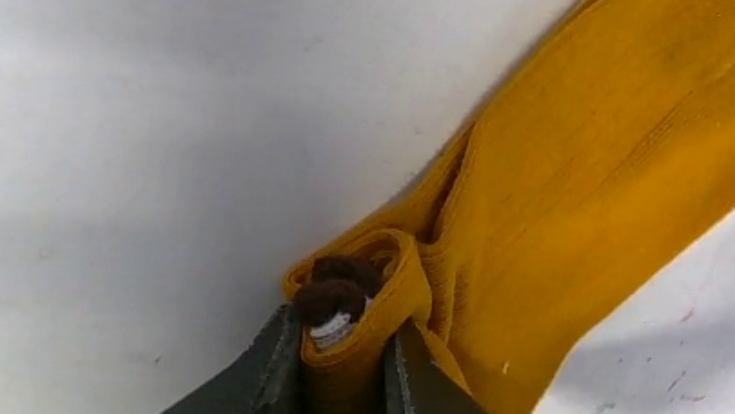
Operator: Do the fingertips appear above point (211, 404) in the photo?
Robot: Yes
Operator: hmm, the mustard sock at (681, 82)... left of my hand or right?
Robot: Right
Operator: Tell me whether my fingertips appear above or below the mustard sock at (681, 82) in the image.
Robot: Below
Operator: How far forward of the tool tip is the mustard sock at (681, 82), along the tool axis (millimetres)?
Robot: 52 millimetres
